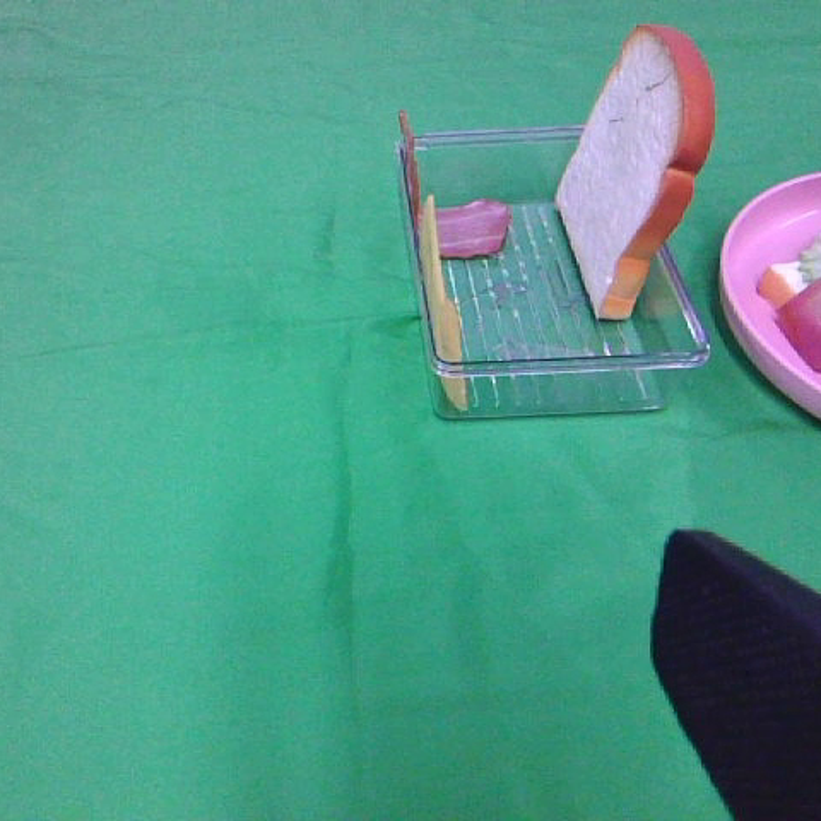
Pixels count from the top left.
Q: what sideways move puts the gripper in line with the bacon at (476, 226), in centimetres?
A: Close to 10.4 cm right.
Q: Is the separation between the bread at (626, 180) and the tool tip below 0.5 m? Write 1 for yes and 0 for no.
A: 1
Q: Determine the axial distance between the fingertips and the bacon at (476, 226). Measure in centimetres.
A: 41.9 cm ahead.
